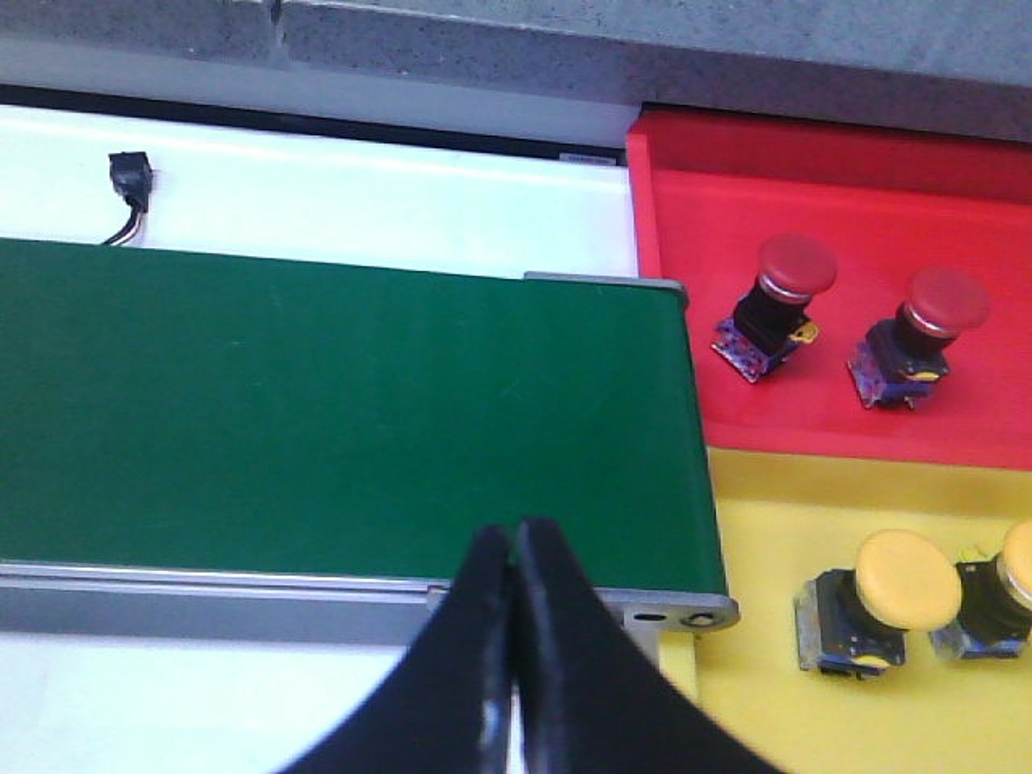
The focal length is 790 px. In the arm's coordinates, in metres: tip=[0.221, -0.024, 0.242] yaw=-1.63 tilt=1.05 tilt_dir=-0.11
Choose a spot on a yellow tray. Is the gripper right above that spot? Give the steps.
Yellow tray: at (797, 515)
Spot straight below the gripper: below the picture
Offset right in the picture ≈ 0.147 m
Offset up in the picture ≈ 0.139 m
Picture right, in the arm's axes = (cos(yaw), sin(yaw)) = (cos(-1.63), sin(-1.63)) = (-0.059, -0.998)
Picture up, in the arm's axes = (-sin(yaw), cos(yaw)) = (0.998, -0.059)
Move = offset right · picture right + offset up · picture up = 0.147 · (-0.059, -0.998) + 0.139 · (0.998, -0.059) = (0.130, -0.155) m
Goal = tip + move = (0.221, -0.024) + (0.130, -0.155) = (0.351, -0.179) m
Distance to move = √(0.130² + (-0.155)²) = 0.202 m
Lined up (within 0.02 m)? 0.202 ≥ 0.02, so no
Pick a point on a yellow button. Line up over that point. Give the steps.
Yellow button: at (908, 584)
Spot straight below the gripper: below the picture
Offset right in the picture ≈ 0.147 m
Offset up in the picture ≈ 0.072 m
Picture right, in the arm's axes = (cos(yaw), sin(yaw)) = (cos(-1.63), sin(-1.63)) = (-0.059, -0.998)
Picture up, in the arm's axes = (-sin(yaw), cos(yaw)) = (0.998, -0.059)
Move = offset right · picture right + offset up · picture up = 0.147 · (-0.059, -0.998) + 0.072 · (0.998, -0.059) = (0.063, -0.151) m
Goal = tip + move = (0.221, -0.024) + (0.063, -0.151) = (0.284, -0.175) m
Distance to move = √(0.063² + (-0.151)²) = 0.164 m
Already lined up (within 0.02 m)? 0.164 ≥ 0.02, so no
